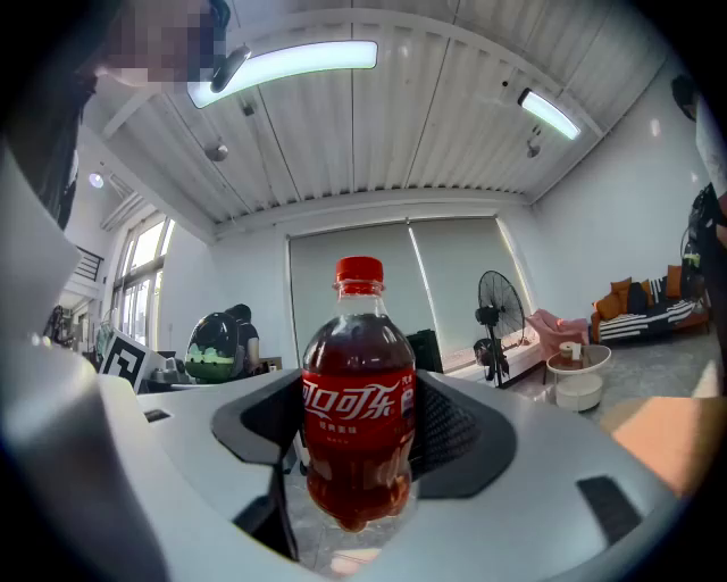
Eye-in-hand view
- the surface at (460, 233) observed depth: 98.4 in
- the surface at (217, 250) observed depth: 81.8 in
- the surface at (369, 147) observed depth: 62.6 in
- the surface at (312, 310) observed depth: 84.0 in
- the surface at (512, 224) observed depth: 97.3 in
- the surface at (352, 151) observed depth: 63.7 in
